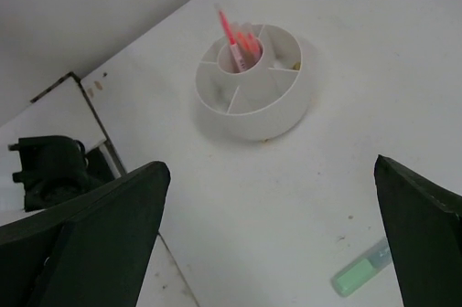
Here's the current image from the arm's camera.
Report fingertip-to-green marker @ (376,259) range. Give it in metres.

0.30 m.

